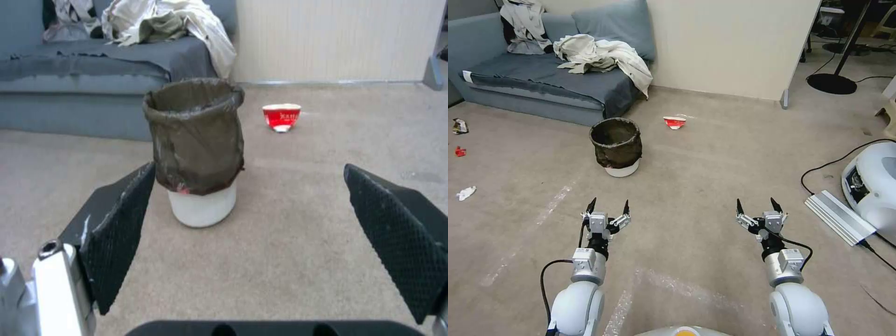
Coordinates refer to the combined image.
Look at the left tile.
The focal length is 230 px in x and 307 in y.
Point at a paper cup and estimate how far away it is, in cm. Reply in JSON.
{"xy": [281, 117], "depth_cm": 99.3}
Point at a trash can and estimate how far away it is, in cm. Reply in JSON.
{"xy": [196, 149], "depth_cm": 50.8}
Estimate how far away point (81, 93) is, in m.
1.053
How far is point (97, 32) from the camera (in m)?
1.574
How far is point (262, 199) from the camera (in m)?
0.681
